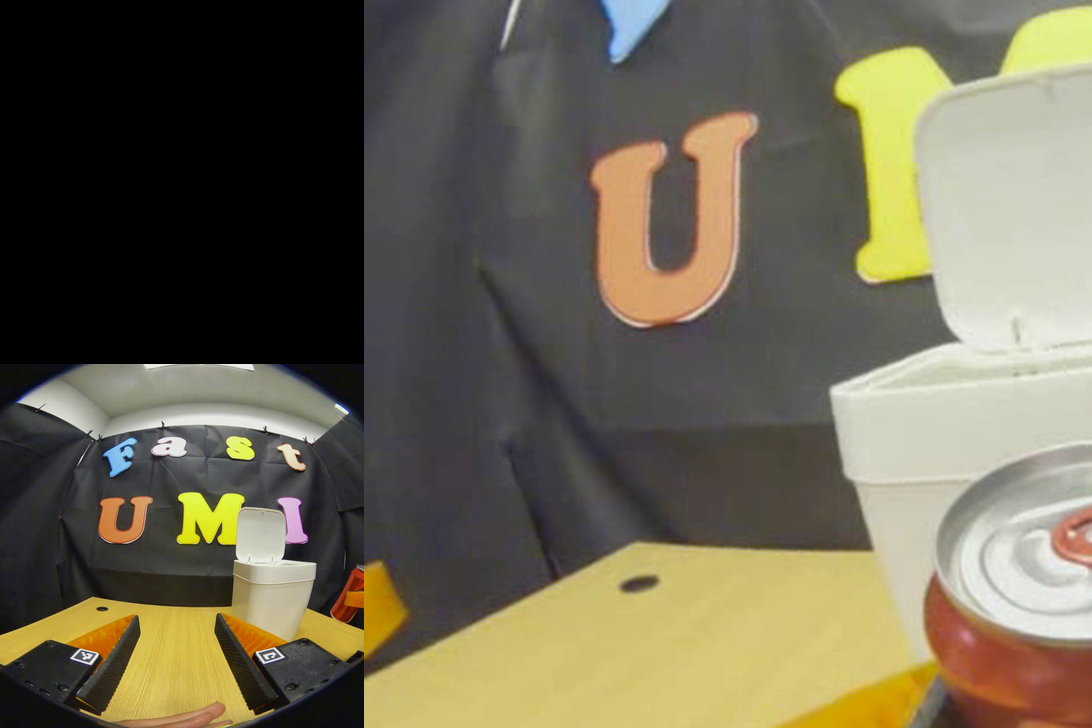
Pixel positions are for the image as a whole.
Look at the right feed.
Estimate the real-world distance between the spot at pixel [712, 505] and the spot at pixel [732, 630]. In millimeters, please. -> Looks like 319 mm.
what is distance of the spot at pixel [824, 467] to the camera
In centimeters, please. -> Estimated at 86.9 cm.
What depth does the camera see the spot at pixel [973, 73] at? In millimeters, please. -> 695 mm from the camera.
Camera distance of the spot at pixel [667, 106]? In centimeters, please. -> Estimated at 99.4 cm.
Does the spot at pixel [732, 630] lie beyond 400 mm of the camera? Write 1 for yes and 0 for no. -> 1
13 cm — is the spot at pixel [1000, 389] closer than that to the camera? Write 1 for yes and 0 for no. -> 0
